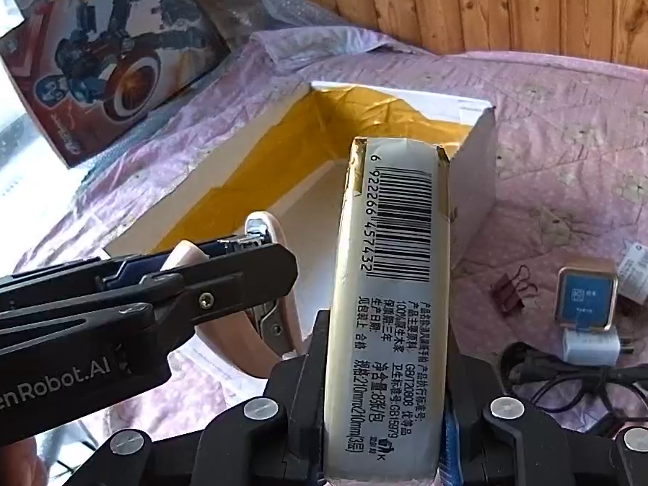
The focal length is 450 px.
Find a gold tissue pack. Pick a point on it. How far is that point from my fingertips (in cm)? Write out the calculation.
Where the fingertips would meet: at (380, 330), depth: about 12.9 cm
Gold tissue pack: at (390, 307), depth: about 8.8 cm
Ahead = object depth - fingertip depth = 8.8 - 12.9 = -4.1 cm
Right of the fingertips: about 0.2 cm
Down from the fingertips: about -1.6 cm
Straight-line distance = sqrt(ahead^2 + right^2 + down^2) = sqrt((-4.1)^2 + 0.2^2 + (-1.6)^2) = 4.4 cm
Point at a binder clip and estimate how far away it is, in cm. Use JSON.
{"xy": [511, 289], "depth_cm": 36.4}
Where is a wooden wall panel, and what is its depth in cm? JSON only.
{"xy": [599, 3], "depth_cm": 59.9}
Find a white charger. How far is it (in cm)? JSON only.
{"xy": [589, 346], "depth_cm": 29.6}
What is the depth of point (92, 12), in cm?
70.8
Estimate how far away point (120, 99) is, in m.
0.777
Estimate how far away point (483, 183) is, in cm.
41.0
